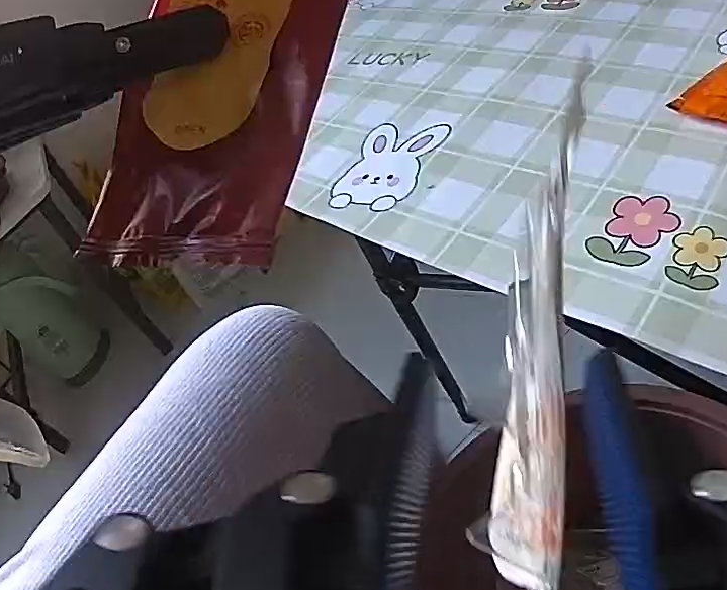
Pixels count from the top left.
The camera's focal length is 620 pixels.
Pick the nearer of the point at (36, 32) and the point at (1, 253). The point at (36, 32) sits closer.
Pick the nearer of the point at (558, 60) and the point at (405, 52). The point at (558, 60) sits closer.
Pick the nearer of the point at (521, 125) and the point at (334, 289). The point at (521, 125) sits closer.
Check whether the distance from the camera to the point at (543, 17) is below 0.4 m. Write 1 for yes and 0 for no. 0
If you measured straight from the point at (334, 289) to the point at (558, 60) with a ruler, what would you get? Best guess: 0.741 m.
